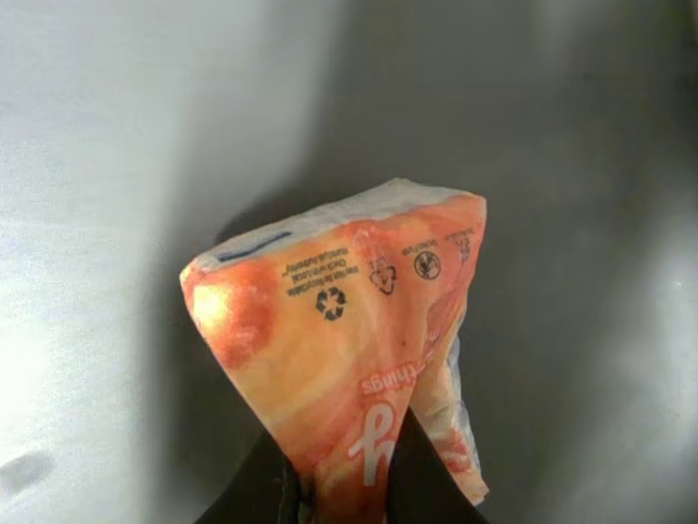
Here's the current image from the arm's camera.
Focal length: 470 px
How much is the distance from point 297,478 to point 135,35?
[A] 3.3 in [B] 1.9 in

A

Does point 226,187 appear deeper in the image than point 659,179?
[A] Yes [B] No

B

Does point 90,155 sit beyond the 2 in mark from the camera?
[A] Yes [B] No

A

